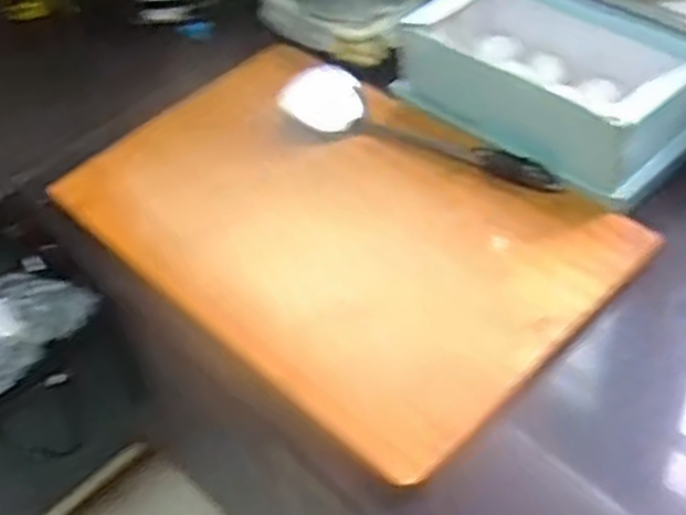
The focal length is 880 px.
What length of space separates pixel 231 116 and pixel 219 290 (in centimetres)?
23.2

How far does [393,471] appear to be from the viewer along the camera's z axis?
0.737 meters

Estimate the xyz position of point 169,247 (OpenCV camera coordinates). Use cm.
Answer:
(-18.0, -1.1, 91.1)

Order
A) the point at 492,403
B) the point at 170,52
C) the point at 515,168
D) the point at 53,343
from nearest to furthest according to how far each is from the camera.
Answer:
the point at 492,403 → the point at 515,168 → the point at 53,343 → the point at 170,52

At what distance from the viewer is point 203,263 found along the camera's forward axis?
893mm

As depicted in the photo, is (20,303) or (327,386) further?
(20,303)

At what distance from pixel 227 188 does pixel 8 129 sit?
1.151ft

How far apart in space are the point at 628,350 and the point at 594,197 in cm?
80.9

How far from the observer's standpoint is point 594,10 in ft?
3.136

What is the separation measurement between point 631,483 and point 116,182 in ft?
4.081

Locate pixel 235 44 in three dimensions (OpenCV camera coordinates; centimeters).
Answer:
(-14.8, -29.3, 121.4)

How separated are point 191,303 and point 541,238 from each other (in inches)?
13.56

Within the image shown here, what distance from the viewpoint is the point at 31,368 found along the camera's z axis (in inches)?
39.30

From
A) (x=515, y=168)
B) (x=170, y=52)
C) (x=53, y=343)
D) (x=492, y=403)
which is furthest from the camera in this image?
(x=170, y=52)

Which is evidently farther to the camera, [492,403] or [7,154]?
[7,154]

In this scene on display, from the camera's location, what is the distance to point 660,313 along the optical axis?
154.2 cm

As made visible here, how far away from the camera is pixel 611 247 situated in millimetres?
839

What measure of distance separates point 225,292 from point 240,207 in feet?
0.335

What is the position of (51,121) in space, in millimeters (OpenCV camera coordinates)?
(-372, -174, 1116)

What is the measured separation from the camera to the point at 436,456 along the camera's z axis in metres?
0.743

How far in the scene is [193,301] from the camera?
2.852 ft

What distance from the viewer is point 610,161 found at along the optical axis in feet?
2.841

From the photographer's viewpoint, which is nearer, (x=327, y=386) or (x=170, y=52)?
(x=327, y=386)
